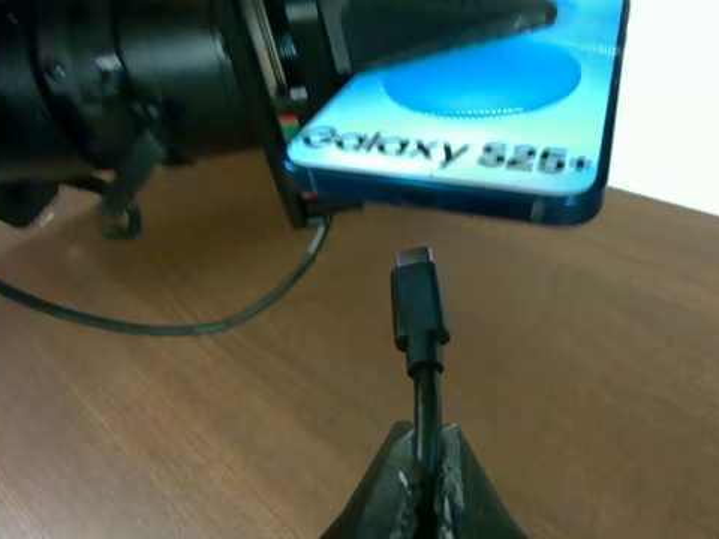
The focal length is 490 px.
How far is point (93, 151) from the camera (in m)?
0.151
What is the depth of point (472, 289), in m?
0.485
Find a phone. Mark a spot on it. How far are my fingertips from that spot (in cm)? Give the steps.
Where the fingertips would meet: at (432, 447), depth ≈ 9.5 cm
Phone: at (469, 129), depth ≈ 11.9 cm
Forward = object depth - fingertip depth = 11.9 - 9.5 = 2.4 cm
Right of the fingertips ≈ 0.9 cm
Down from the fingertips ≈ -6.9 cm
Total distance = √(forward² + right² + down²) = √(2.4² + 0.9² + (-6.9)²) = 7.4 cm
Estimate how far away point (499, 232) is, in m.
0.550
